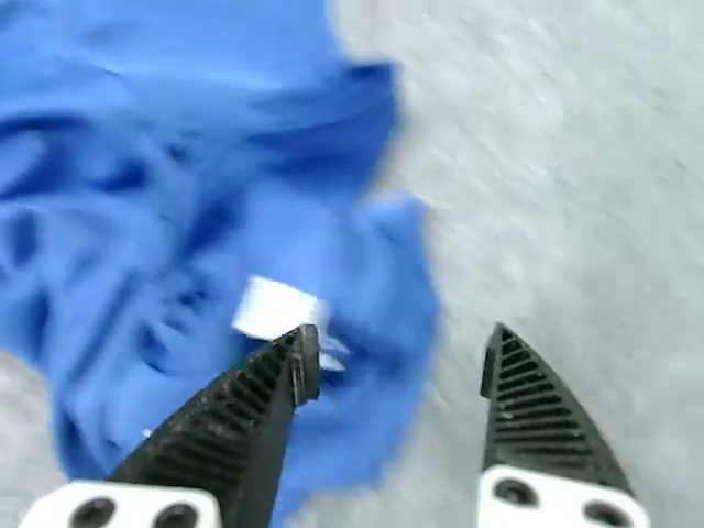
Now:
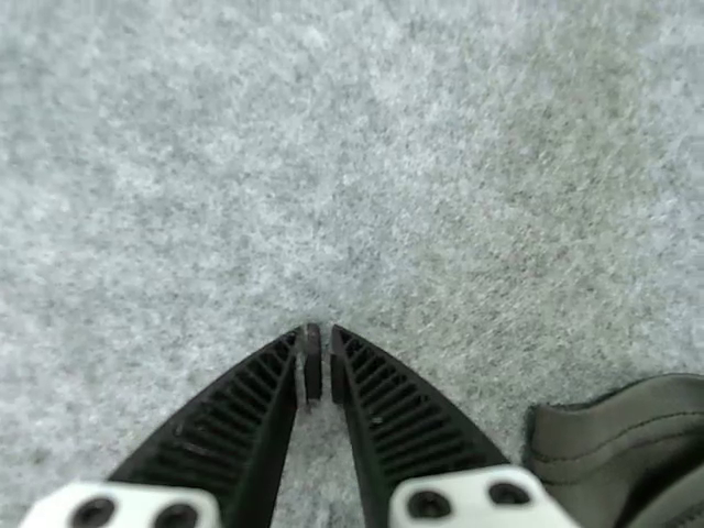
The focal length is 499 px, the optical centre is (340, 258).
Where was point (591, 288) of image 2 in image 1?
out of view
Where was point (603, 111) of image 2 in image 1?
out of view
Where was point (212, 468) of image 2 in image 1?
on the gripper
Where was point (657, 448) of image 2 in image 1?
out of view
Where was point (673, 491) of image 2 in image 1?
out of view
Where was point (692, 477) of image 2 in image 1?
out of view
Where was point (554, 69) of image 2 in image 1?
out of view
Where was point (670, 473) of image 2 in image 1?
out of view
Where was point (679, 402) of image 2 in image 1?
out of view
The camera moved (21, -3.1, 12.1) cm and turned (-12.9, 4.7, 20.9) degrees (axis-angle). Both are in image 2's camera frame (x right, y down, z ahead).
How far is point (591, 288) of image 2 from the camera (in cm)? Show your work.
Same point in image 1: out of view, so can't triangulate
Depth by eye ≈ 12.9 cm
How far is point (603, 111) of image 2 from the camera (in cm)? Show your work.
Same point in image 1: out of view, so can't triangulate
Depth by eye ≈ 12.2 cm
